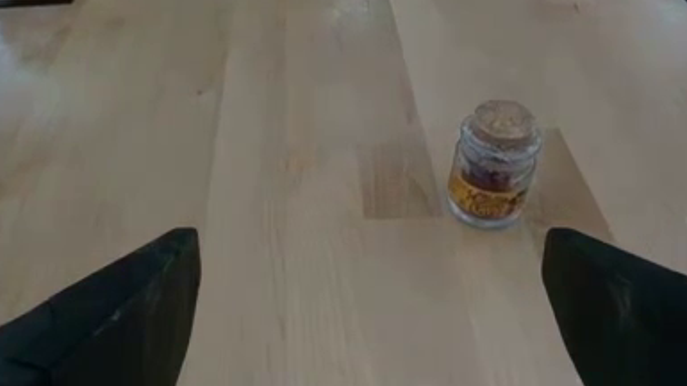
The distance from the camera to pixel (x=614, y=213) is 31.3 cm.
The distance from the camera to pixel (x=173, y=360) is 9.5 cm.
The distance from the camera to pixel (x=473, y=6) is 46.3 cm.
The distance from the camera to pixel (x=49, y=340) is 6.6 cm.
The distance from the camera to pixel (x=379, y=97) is 38.0 cm.
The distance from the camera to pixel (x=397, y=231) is 30.3 cm.
